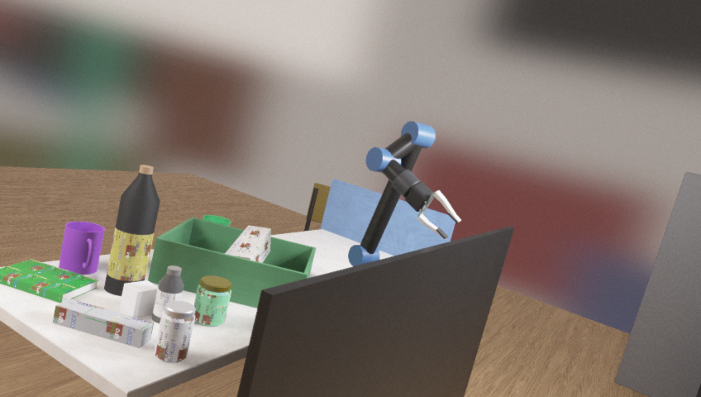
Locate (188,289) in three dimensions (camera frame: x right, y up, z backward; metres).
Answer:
(-0.421, -0.238, -1.407)

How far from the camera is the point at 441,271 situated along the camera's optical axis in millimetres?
1431

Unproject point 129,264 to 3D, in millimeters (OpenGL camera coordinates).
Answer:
(-520, -155, -1270)

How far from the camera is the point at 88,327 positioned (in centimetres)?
107.2

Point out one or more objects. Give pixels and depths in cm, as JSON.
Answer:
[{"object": "bottle", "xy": [133, 232], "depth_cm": 125.7}, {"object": "block", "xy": [138, 298], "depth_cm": 118.4}, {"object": "mug", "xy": [81, 247], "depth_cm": 133.0}]

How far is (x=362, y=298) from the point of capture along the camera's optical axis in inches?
40.54

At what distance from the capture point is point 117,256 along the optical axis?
1.27 metres

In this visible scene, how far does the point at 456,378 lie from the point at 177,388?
1.19 meters

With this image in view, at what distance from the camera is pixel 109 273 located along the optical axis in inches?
50.38

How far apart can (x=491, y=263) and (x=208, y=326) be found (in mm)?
1103

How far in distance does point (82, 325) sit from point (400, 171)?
0.86m

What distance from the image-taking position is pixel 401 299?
1.22 meters

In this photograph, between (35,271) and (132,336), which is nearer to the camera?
(132,336)

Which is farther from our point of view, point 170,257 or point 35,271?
point 170,257

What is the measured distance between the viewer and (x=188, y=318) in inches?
40.87

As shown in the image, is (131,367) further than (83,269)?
No

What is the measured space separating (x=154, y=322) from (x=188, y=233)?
1.635ft

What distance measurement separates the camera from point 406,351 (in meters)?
1.37
